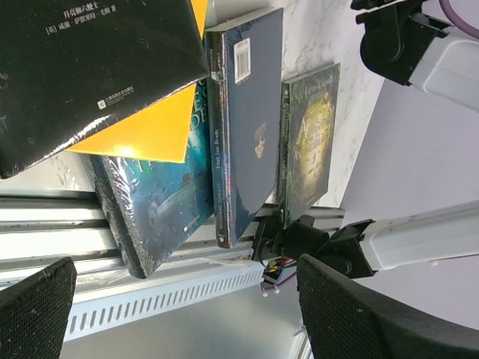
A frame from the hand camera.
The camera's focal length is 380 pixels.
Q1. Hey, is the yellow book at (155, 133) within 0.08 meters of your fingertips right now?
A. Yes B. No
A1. B

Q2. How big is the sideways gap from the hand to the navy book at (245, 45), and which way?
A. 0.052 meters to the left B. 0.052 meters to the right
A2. B

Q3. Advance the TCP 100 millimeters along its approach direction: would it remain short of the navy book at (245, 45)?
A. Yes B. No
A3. A

